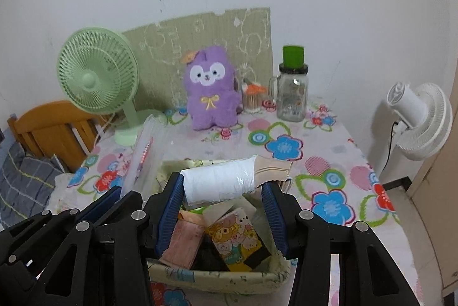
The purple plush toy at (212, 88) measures 12.4cm across.
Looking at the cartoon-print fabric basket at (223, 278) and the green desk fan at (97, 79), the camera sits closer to the cartoon-print fabric basket.
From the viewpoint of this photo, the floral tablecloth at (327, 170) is 32.2cm away.
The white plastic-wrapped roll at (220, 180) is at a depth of 11.9cm.
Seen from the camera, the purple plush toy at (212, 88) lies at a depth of 46.1cm.
